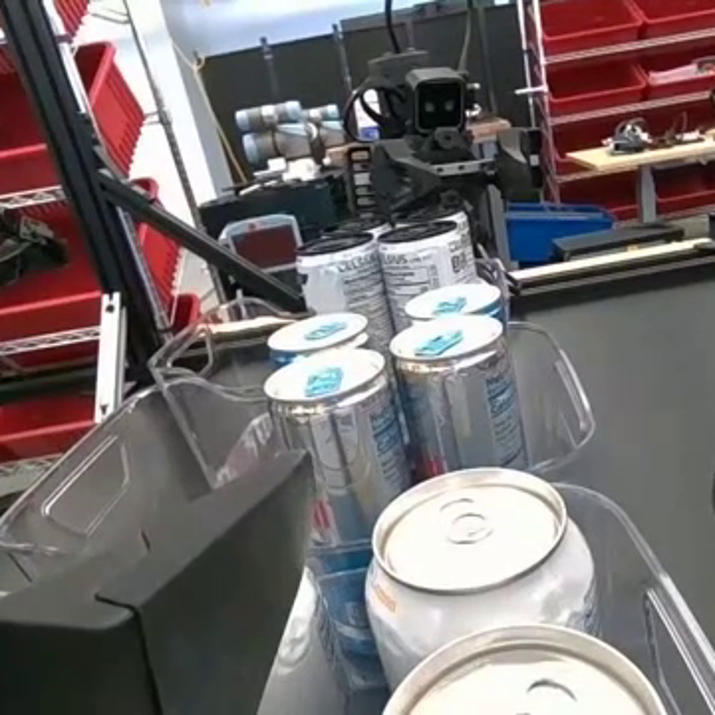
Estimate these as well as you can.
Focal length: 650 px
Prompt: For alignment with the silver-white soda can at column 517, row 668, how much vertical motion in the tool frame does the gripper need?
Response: 2.1 in down.

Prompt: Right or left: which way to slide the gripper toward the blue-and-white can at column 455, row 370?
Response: Left.

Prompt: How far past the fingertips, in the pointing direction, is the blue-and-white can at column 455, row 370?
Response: Approximately 6.3 in.

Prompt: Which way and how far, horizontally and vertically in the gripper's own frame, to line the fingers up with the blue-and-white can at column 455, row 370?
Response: 0.4 in left / 1.8 in down.

